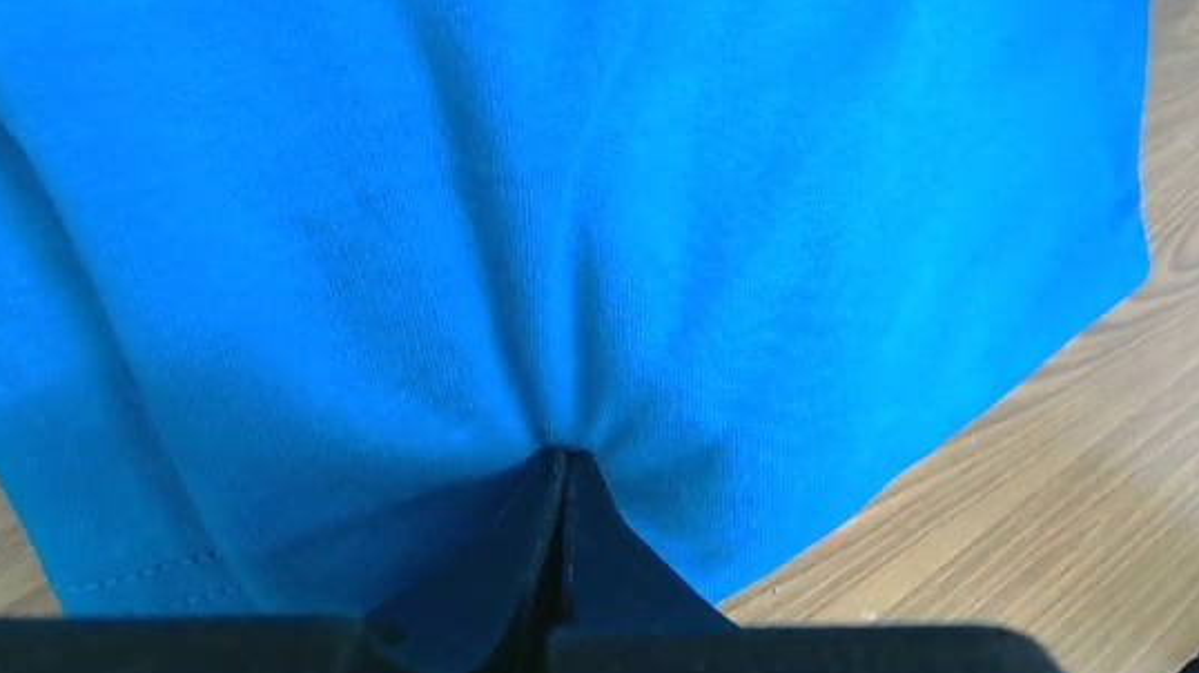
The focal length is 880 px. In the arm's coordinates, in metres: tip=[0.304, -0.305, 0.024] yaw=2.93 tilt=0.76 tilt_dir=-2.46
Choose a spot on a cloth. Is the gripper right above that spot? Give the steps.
Cloth: at (346, 161)
Where the gripper would land: (565, 470)
Error right in the image ≈ -0.032 m
Error up in the image ≈ 0.053 m
Image right, in the arm's axes = (cos(yaw), sin(yaw)) = (cos(2.93), sin(2.93)) = (-0.978, 0.210)
Image up, in the arm's axes = (-sin(yaw), cos(yaw)) = (-0.210, -0.978)
Move = error right · image right + error up · image up = -0.032 · (-0.978, 0.210) + 0.053 · (-0.210, -0.978) = (0.020, -0.059) m
Target = tip + move = (0.304, -0.305) + (0.020, -0.059) = (0.324, -0.364) m
Length of the move = √(0.020² + (-0.059)²) = 0.062 m
Lined up (within 0.02 m)? 0.062 ≥ 0.02, so no
